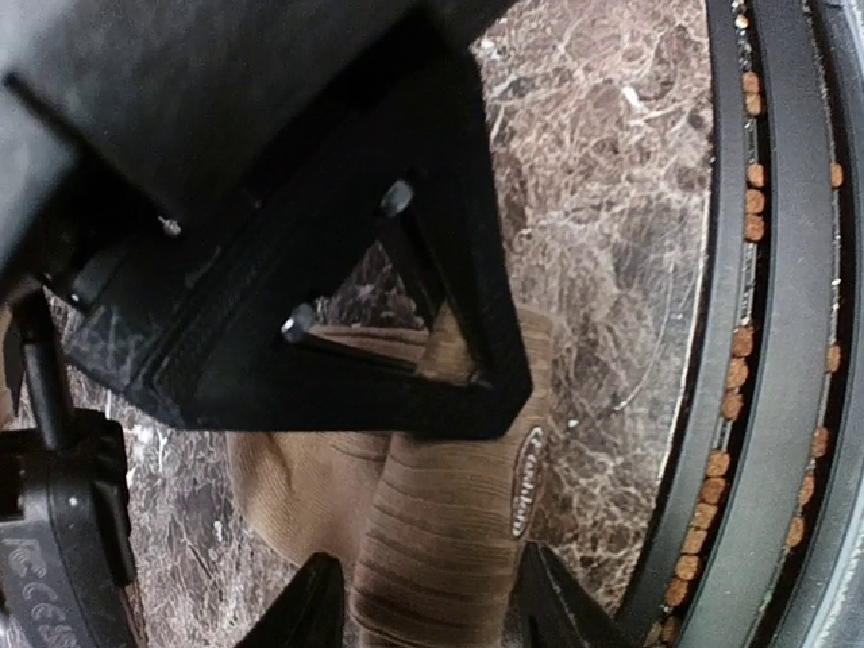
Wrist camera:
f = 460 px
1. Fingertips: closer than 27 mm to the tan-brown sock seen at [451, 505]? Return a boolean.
true
